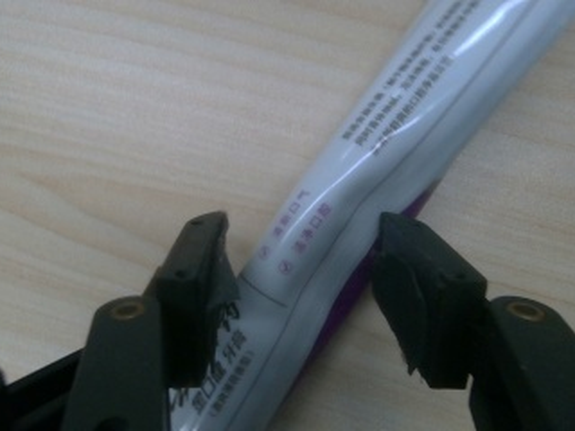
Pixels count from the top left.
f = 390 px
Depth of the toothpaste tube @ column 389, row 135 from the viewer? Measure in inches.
Roughly 4.3in from the viewpoint.
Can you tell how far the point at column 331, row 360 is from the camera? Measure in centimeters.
I'd say 13.0cm.
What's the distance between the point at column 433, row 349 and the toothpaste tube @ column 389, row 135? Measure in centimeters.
It comes to 5.8cm.
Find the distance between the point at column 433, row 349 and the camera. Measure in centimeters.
Depth: 7.3cm.
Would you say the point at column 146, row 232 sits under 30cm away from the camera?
yep
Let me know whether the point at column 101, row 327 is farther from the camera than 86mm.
nope
